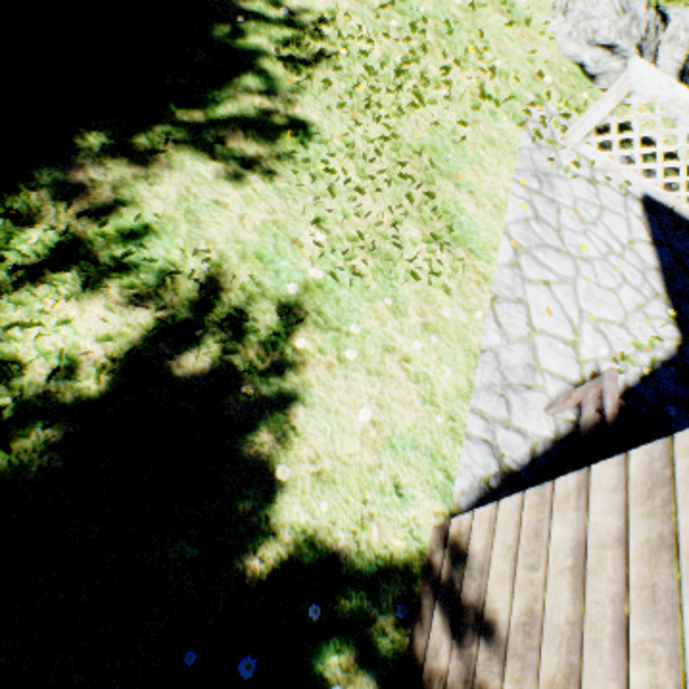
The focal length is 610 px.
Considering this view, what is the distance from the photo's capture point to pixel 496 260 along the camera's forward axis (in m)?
5.12

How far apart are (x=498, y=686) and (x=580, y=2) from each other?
7584mm

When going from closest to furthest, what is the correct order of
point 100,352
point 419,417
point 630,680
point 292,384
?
1. point 630,680
2. point 100,352
3. point 292,384
4. point 419,417

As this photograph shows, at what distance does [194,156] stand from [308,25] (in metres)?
2.11

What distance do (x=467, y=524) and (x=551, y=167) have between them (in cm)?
398

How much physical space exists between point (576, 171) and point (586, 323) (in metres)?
1.90

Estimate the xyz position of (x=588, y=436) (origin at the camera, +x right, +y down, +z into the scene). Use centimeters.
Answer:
(158, 57, 405)

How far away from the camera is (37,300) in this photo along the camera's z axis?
11.6 feet

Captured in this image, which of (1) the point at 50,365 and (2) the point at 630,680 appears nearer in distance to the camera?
(2) the point at 630,680

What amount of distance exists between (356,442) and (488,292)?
5.81 feet

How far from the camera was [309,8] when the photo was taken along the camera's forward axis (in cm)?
556

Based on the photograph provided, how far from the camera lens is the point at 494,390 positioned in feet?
14.9

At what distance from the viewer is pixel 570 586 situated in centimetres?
258

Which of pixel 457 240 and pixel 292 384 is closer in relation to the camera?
pixel 292 384

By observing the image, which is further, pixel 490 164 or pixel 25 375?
pixel 490 164

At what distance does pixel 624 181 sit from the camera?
6.39m

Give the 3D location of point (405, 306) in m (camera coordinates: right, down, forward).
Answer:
(0.46, -0.31, 4.54)

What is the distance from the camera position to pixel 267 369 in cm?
387

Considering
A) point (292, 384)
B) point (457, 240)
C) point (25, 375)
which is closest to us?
point (25, 375)

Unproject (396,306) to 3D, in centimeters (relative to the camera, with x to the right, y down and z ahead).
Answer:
(38, -30, 451)

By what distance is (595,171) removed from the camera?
248 inches

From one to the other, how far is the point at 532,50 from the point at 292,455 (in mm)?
5715

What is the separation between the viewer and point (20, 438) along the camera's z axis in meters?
3.27
